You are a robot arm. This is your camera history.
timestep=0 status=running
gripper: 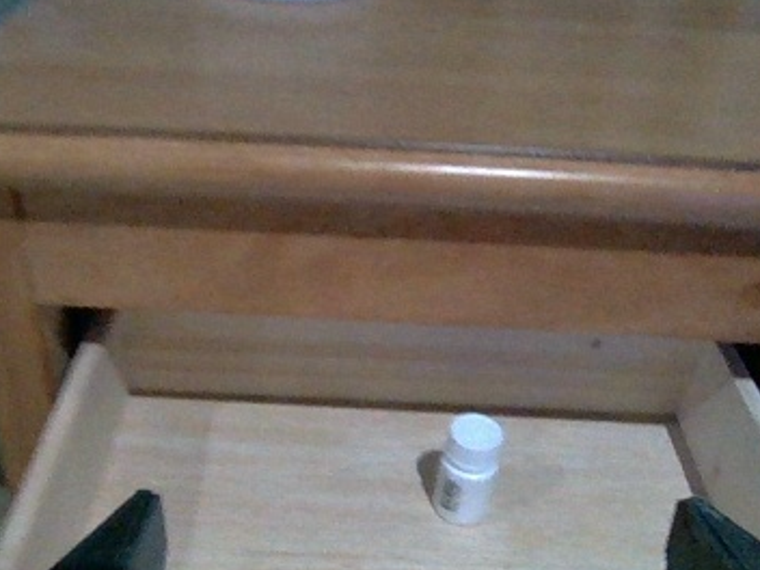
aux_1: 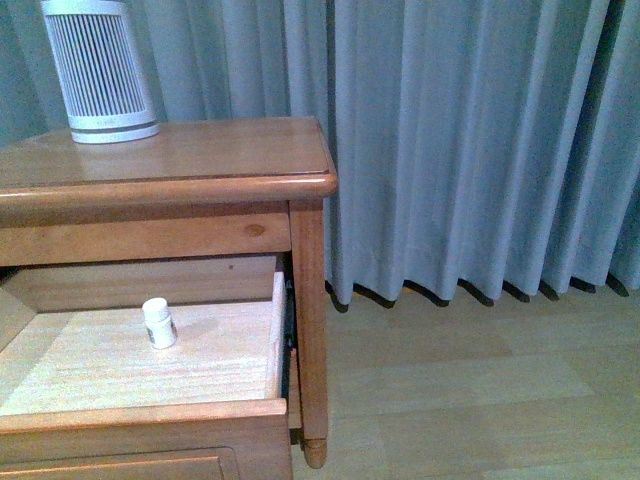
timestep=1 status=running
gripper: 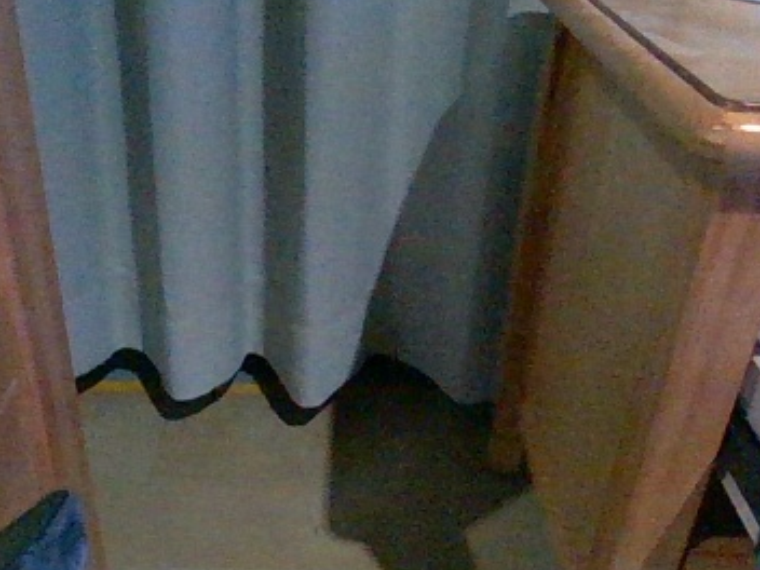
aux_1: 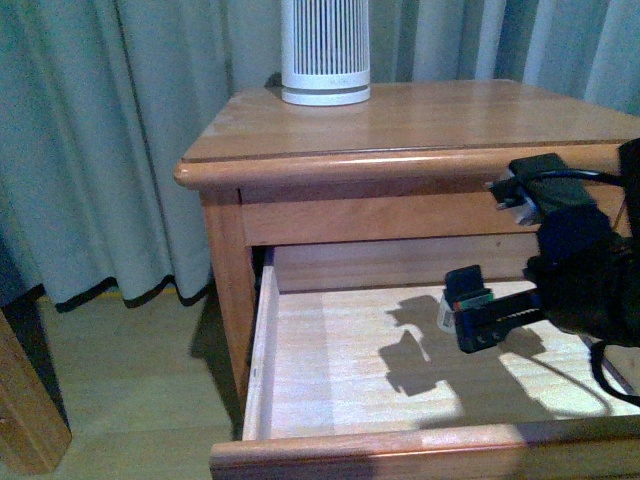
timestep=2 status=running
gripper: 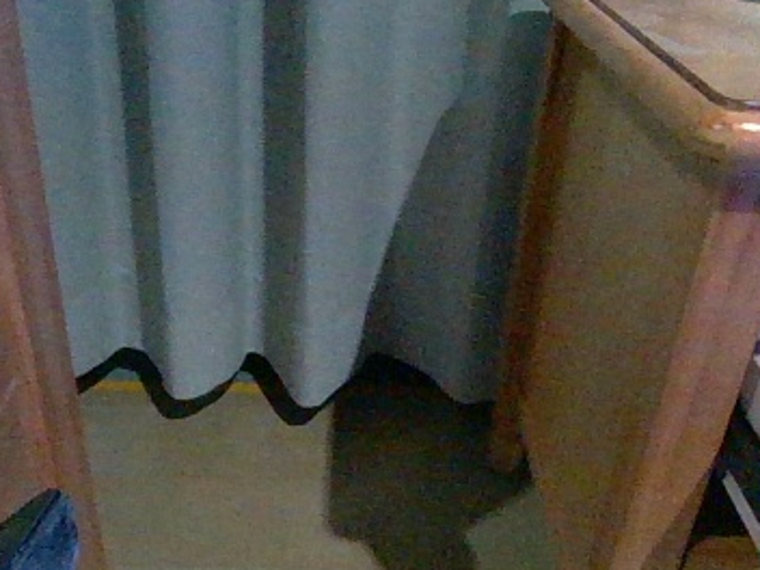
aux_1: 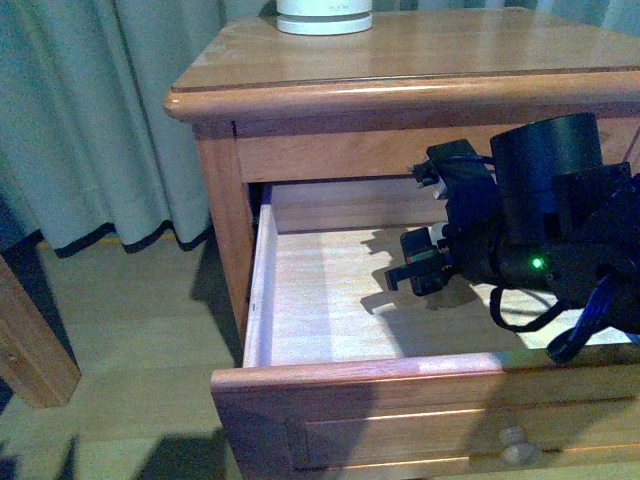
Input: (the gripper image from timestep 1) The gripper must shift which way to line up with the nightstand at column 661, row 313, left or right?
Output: Right.
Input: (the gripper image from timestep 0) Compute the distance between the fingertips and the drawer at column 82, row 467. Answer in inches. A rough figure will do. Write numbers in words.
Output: Fourteen inches.
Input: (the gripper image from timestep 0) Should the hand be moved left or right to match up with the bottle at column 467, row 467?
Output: Right.
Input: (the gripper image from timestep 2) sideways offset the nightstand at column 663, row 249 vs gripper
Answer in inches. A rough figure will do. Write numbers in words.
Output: Right: six inches.
